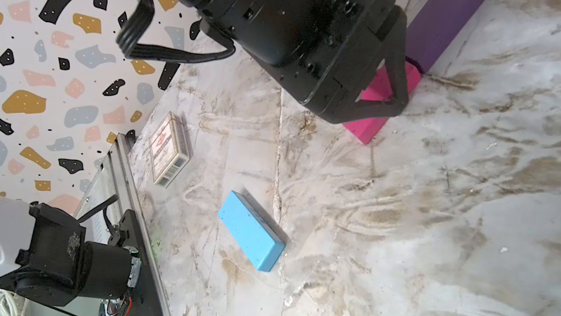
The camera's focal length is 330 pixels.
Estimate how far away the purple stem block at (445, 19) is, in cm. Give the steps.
Actual size ≈ 3.2 cm
Endpoints: (425, 3), (459, 30)
Apparent size = √((459 - 425)² + (30 - 3)²) = 43 px
Depth = focal length · actual size / apparent size = 330 · 3.2 / 43 = 24.6 cm
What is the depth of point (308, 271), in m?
0.260
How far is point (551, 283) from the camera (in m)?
0.162
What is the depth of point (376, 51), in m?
0.168
